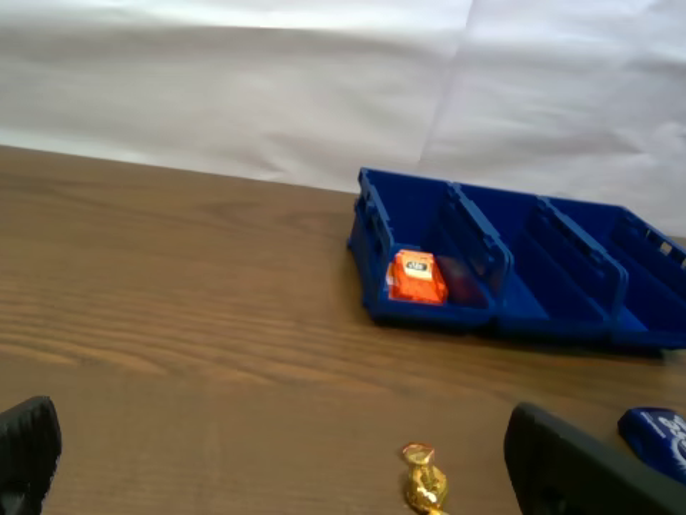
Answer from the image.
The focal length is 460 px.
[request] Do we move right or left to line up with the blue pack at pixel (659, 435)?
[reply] right
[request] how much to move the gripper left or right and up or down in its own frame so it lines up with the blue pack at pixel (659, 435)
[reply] You'd move 253 mm right and 167 mm down.
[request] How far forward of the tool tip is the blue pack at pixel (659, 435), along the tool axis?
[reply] It's 158 mm.
